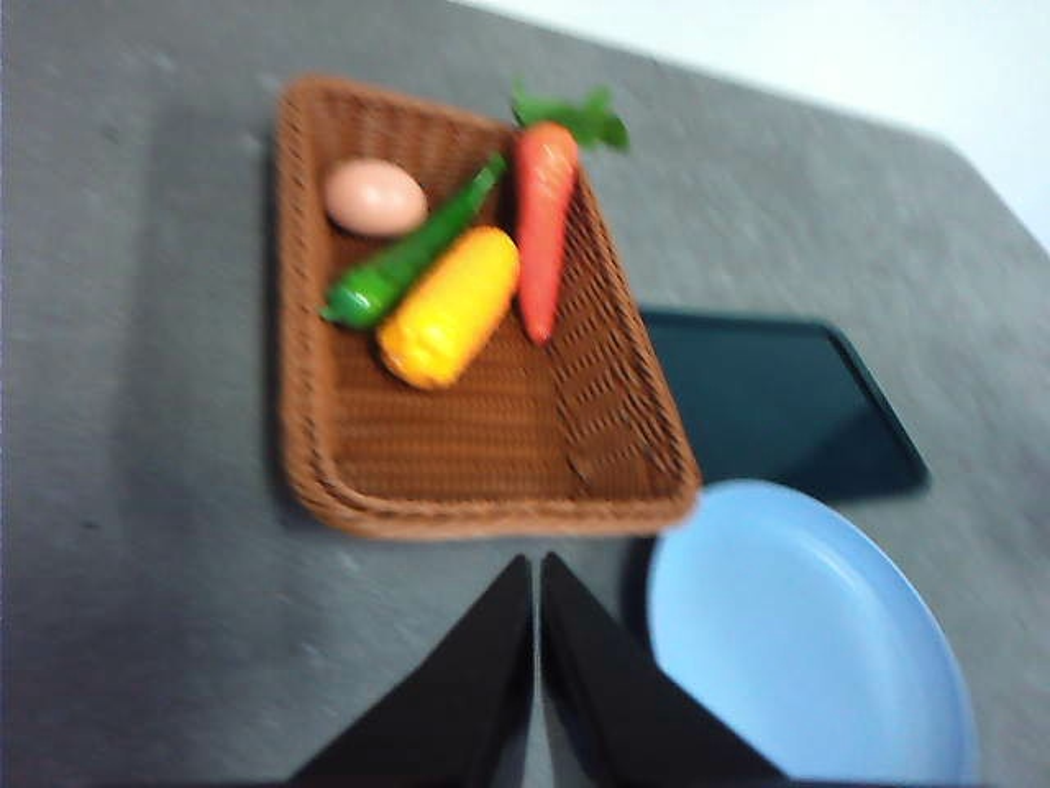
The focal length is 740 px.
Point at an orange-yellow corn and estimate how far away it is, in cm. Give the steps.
Position in the image: (445, 306)
Edge pixels: (421, 279), (489, 338)
Apparent size = √((489 - 421)² + (338 - 279)²) = 90 px
Real size ≈ 4.8 cm
Depth = focal length · real size / apparent size = 740 · 4.8 / 90 = 39.5 cm
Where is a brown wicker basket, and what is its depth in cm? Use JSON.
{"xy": [392, 434], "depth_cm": 38.0}
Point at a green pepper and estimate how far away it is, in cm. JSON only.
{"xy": [402, 265], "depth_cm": 40.7}
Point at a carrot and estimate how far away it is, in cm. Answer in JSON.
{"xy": [543, 222], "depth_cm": 46.3}
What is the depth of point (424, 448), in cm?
38.2
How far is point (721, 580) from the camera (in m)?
0.418
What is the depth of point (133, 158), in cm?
43.2
